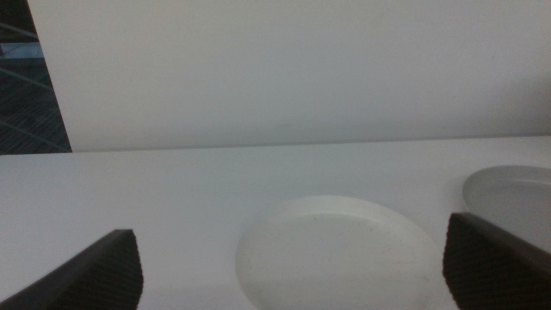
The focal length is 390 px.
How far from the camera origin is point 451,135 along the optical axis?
25.81 inches

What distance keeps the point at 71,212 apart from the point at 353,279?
31.3 cm

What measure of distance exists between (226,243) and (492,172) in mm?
338

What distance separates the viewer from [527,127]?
0.659m

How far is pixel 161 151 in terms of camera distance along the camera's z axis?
0.560 meters

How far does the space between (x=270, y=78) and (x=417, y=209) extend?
284 mm

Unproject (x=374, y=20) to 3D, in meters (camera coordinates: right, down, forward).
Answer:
(0.134, -0.193, 0.552)

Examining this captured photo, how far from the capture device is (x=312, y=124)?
0.625m

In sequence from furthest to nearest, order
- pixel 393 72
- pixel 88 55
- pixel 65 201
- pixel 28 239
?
pixel 393 72 > pixel 88 55 > pixel 65 201 > pixel 28 239

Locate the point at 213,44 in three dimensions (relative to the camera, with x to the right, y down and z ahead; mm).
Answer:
(-93, -159, 551)

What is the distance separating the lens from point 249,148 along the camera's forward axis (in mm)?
569

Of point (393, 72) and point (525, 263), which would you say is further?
point (393, 72)

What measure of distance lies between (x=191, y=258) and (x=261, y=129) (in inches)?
11.60

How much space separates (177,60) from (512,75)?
0.512 meters

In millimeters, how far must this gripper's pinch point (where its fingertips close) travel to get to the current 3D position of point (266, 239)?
277

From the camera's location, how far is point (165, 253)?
375 millimetres

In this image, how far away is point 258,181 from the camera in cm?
48.8

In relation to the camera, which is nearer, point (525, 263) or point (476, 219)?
point (525, 263)

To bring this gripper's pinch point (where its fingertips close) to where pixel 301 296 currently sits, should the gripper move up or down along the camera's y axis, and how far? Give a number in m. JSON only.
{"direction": "down", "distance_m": 0.089}

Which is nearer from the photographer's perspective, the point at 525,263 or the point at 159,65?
the point at 525,263

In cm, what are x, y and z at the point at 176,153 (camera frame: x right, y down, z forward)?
(-14.8, -0.5, 55.7)

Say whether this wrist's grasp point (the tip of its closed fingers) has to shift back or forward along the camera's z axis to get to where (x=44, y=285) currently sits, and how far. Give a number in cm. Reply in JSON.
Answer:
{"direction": "back", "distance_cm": 3.4}

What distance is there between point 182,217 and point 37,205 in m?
0.173

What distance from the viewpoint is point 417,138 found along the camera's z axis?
2.143ft

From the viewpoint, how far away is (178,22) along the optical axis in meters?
0.532

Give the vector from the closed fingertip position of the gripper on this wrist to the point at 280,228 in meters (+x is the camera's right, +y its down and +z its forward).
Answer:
(-0.003, 0.046, 0.286)

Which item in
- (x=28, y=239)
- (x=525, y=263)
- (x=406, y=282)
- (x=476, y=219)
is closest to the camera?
(x=525, y=263)
